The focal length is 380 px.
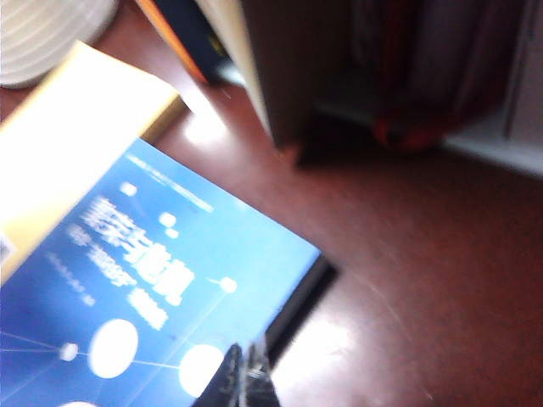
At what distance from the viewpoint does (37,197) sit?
0.28 meters

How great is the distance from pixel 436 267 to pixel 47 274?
222mm

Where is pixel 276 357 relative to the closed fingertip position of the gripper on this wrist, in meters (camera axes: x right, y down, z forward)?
(0.009, 0.038, 0.092)

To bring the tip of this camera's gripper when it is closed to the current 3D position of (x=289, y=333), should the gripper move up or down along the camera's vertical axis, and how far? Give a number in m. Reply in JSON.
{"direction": "down", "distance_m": 0.028}

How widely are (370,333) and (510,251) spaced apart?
7.3 cm

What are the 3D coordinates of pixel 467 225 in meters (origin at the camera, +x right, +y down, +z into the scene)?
(0.092, 0.011, 0.186)

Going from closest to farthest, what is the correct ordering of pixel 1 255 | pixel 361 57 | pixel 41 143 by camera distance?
pixel 361 57 < pixel 1 255 < pixel 41 143

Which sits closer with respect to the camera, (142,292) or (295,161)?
(142,292)

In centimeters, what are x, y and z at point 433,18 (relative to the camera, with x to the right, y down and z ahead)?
(6.8, -8.0, 16.8)

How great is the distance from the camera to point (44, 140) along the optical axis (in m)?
0.32

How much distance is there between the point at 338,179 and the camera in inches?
8.75

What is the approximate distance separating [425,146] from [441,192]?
0.095 feet

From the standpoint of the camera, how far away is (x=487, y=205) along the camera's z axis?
18.7 cm

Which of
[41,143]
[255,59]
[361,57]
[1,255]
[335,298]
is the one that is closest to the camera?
[255,59]

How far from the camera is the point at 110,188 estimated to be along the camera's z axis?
0.26 m

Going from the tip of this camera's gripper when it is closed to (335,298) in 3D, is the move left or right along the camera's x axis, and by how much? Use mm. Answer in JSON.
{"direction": "right", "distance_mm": 38}

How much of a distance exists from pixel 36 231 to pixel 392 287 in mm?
237

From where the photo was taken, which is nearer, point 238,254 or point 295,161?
point 238,254

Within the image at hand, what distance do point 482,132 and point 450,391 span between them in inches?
4.91

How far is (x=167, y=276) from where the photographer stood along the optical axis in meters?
0.21

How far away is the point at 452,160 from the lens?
204mm

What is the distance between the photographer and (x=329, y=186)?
8.73 inches

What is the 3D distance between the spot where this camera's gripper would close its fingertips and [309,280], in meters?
0.10

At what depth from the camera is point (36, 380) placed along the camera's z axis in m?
0.20

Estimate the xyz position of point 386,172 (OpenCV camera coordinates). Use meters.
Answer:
(0.061, -0.016, 0.214)

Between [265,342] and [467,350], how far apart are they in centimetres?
8.7

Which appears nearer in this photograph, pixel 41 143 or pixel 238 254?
pixel 238 254
